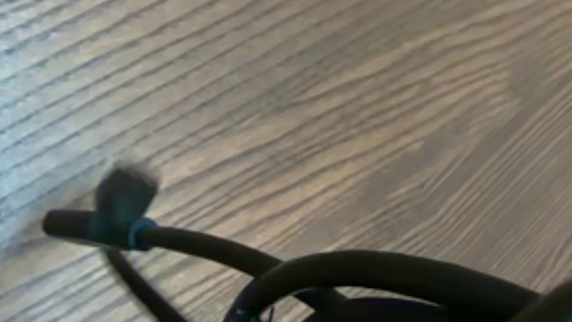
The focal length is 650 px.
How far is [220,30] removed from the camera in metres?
0.290

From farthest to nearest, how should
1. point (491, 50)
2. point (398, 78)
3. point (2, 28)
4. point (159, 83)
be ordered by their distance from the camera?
point (491, 50) → point (398, 78) → point (159, 83) → point (2, 28)

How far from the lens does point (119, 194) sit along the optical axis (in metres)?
0.255

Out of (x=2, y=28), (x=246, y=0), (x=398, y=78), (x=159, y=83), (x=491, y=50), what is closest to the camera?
(x=2, y=28)

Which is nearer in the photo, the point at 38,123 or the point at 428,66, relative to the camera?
the point at 38,123

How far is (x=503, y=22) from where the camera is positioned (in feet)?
1.358

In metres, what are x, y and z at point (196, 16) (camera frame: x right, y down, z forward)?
(-0.039, -0.064, 0.284)

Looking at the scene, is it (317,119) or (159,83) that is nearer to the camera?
(159,83)

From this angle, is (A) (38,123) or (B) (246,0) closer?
(A) (38,123)

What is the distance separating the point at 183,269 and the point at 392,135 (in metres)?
0.138

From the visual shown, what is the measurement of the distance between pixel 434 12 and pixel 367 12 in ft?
0.179

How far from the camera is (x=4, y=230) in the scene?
230mm

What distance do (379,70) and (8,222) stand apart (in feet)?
0.654

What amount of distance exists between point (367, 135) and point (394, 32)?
0.212 feet

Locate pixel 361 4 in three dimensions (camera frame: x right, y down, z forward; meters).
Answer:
(0.041, -0.084, 0.342)

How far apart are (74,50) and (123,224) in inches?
2.78

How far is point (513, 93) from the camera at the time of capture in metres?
0.410

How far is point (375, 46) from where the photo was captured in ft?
1.131

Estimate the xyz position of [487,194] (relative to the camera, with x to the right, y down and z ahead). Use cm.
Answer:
(12.1, 2.0, 38.4)

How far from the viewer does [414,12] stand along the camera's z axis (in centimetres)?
36.6

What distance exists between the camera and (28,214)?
0.235 m

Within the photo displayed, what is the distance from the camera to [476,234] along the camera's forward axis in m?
0.373

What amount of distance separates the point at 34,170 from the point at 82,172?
17 millimetres
